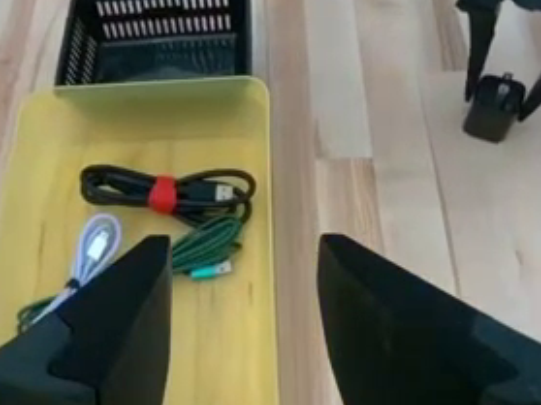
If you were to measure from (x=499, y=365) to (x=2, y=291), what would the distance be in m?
0.40

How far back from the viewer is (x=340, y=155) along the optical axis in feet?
1.63

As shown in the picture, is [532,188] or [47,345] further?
[532,188]

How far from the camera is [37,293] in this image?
1.471ft

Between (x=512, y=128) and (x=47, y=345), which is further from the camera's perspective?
(x=512, y=128)

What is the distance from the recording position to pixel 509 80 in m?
0.47

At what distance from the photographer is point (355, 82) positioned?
528 mm

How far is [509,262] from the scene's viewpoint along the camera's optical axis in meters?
0.45

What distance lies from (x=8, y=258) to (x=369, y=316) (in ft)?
1.27

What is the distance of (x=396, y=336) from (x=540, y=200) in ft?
1.42

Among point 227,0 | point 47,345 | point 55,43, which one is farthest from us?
point 55,43

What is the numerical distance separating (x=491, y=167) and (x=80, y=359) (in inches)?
18.21

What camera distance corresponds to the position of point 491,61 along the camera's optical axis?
534 millimetres

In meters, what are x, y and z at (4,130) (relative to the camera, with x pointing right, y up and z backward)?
(-0.230, 0.062, -0.518)

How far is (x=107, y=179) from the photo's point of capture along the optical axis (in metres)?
0.46

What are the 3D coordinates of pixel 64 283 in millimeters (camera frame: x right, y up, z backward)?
(-151, -60, -452)

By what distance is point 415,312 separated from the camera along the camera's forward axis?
0.08 meters
